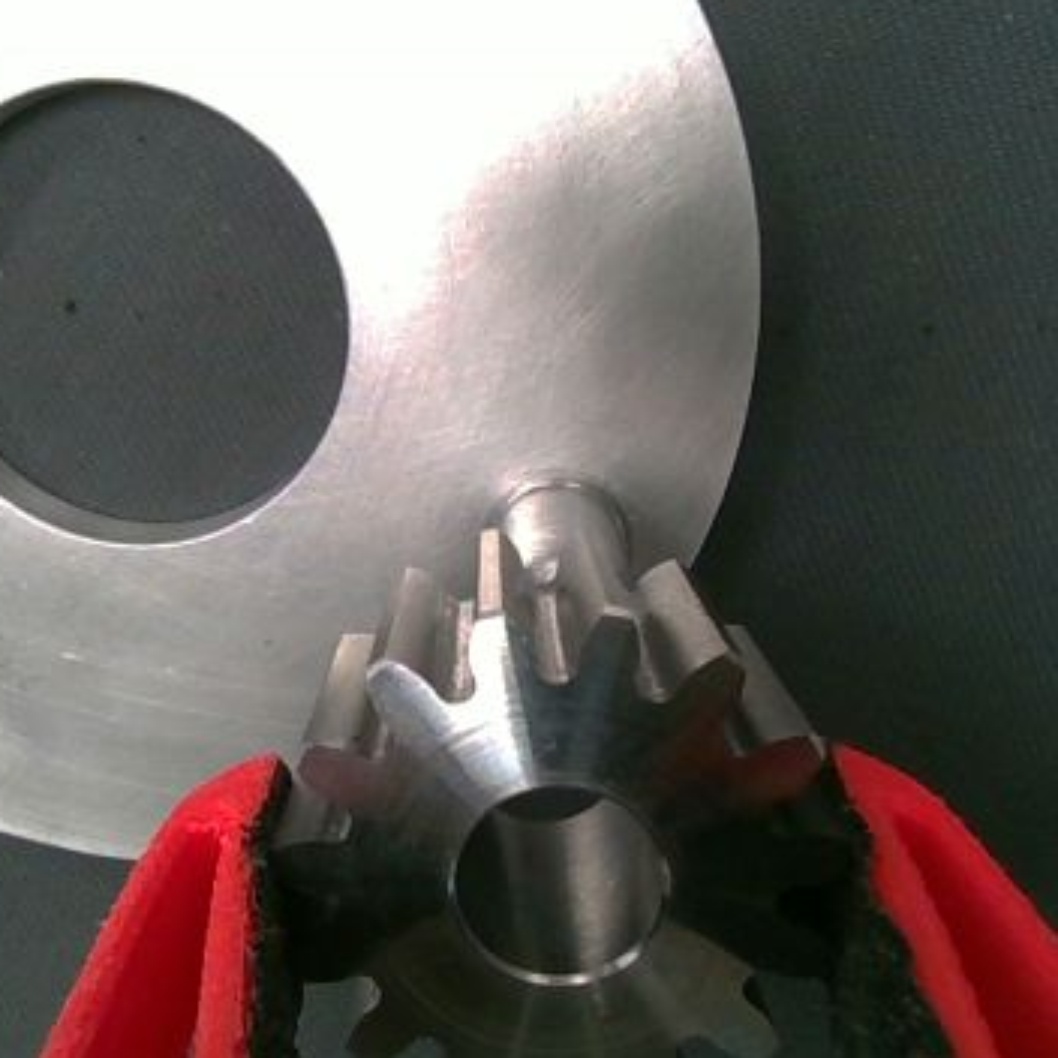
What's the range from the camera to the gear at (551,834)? It's about 92 millimeters away.
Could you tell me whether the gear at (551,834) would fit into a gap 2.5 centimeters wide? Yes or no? No.
